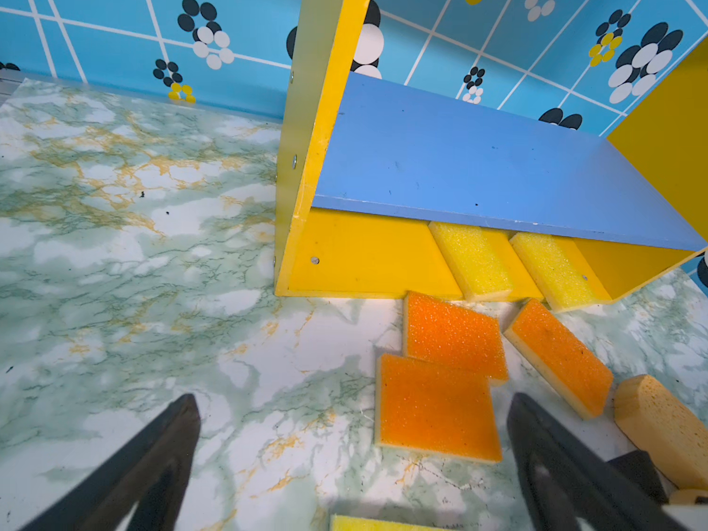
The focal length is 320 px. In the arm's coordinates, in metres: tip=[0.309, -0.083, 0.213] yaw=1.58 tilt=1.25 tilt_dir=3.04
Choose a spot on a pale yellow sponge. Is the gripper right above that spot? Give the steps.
Pale yellow sponge: at (478, 268)
Where the gripper would land: (263, 495)
Error right in the picture ≈ 0.230 m
Error up in the picture ≈ 0.220 m
Picture right, in the arm's axes = (cos(yaw), sin(yaw)) = (cos(1.58), sin(1.58)) = (-0.009, 1.000)
Picture up, in the arm's axes = (-sin(yaw), cos(yaw)) = (-1.000, -0.009)
Move = error right · picture right + error up · picture up = 0.230 · (-0.009, 1.000) + 0.220 · (-1.000, -0.009) = (-0.222, 0.228) m
New position = tip + move = (0.309, -0.083) + (-0.222, 0.228) = (0.087, 0.145) m
Distance to move = √((-0.222)² + 0.228²) = 0.318 m
Lined up (within 0.02 m)? 0.318 ≥ 0.02, so no
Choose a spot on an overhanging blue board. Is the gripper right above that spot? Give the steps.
Overhanging blue board: at (428, 156)
Where the gripper would land: (263, 495)
Error right in the picture ≈ 0.100 m
Error up in the picture ≈ 0.238 m
Picture right, in the arm's axes = (cos(yaw), sin(yaw)) = (cos(1.58), sin(1.58)) = (-0.009, 1.000)
Picture up, in the arm's axes = (-sin(yaw), cos(yaw)) = (-1.000, -0.009)
Move = error right · picture right + error up · picture up = 0.100 · (-0.009, 1.000) + 0.238 · (-1.000, -0.009) = (-0.239, 0.098) m
New position = tip + move = (0.309, -0.083) + (-0.239, 0.098) = (0.070, 0.015) m
Distance to move = √((-0.239)² + 0.098²) = 0.258 m
Lined up (within 0.02 m)? 0.258 ≥ 0.02, so no
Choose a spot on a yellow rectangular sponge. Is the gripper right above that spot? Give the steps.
Yellow rectangular sponge: at (657, 421)
Where the gripper would land: (263, 495)
Error right in the picture ≈ 0.405 m
Error up in the picture ≈ 0.065 m
Picture right, in the arm's axes = (cos(yaw), sin(yaw)) = (cos(1.58), sin(1.58)) = (-0.009, 1.000)
Picture up, in the arm's axes = (-sin(yaw), cos(yaw)) = (-1.000, -0.009)
Move = error right · picture right + error up · picture up = 0.405 · (-0.009, 1.000) + 0.065 · (-1.000, -0.009) = (-0.069, 0.404) m
New position = tip + move = (0.309, -0.083) + (-0.069, 0.404) = (0.240, 0.321) m
Distance to move = √((-0.069)² + 0.404²) = 0.410 m
Lined up (within 0.02 m)? 0.410 ≥ 0.02, so no
